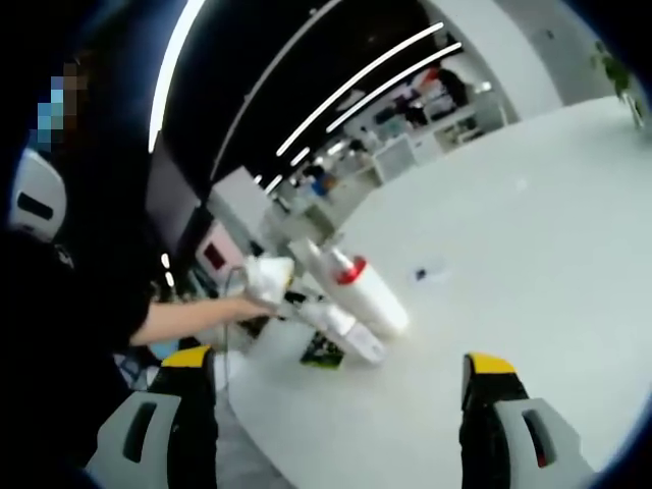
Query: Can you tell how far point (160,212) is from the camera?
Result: 721 mm
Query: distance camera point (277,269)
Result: 306 mm
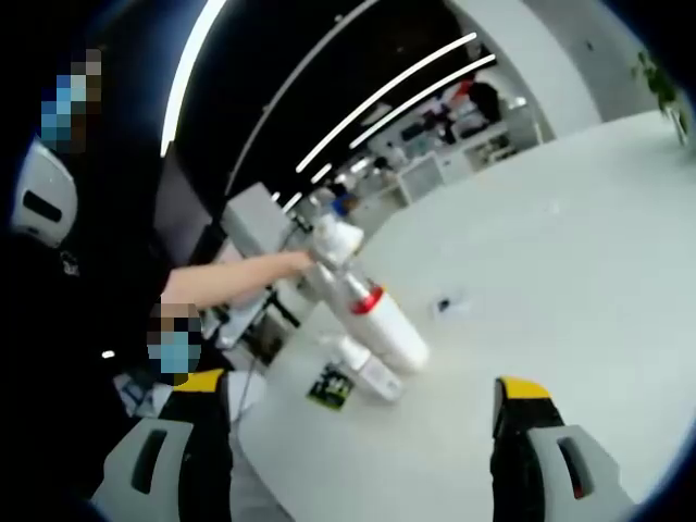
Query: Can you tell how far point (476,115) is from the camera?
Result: 2987 mm
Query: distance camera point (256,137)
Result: 2873 mm
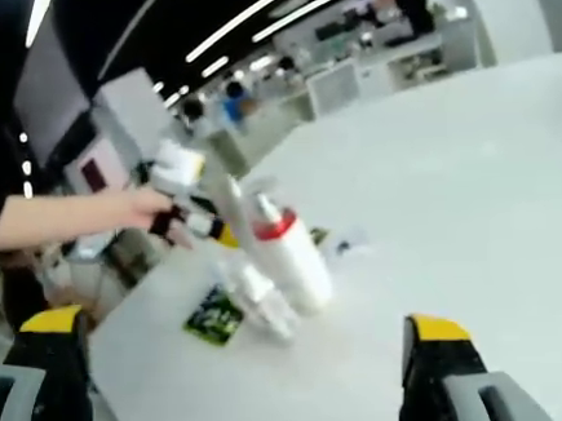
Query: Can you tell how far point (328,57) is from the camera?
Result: 4527 mm
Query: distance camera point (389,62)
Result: 1906 mm
